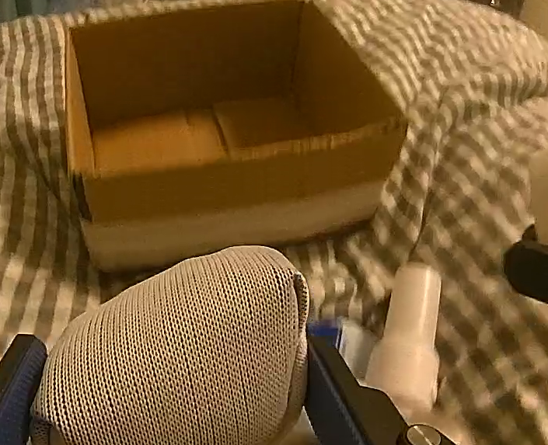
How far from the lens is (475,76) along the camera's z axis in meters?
0.40

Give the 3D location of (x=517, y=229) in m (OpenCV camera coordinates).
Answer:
(0.162, 0.005, 0.287)

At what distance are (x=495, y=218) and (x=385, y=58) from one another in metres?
0.24

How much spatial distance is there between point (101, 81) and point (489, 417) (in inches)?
15.36

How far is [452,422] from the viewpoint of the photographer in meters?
0.23

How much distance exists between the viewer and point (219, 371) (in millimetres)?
102

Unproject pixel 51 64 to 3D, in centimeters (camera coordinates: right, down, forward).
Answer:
(-22.9, -17.0, 44.6)

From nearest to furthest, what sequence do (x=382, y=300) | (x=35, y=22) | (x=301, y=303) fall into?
1. (x=301, y=303)
2. (x=382, y=300)
3. (x=35, y=22)

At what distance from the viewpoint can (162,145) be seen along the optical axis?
410 mm

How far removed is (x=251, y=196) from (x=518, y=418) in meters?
0.21

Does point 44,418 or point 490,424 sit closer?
point 44,418

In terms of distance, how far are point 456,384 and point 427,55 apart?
33.8 cm

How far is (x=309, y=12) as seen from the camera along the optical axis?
1.332ft

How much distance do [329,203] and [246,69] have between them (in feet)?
0.60

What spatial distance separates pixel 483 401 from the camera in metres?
0.23

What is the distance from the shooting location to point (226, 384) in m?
0.10

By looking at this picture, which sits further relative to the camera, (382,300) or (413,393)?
(382,300)

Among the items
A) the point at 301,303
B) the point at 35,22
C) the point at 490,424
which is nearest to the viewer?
the point at 301,303

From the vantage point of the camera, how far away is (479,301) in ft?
0.91

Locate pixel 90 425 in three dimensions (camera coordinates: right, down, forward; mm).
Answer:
(-38, 45, 91)

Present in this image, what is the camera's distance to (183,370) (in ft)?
0.33

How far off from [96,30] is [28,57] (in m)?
0.16
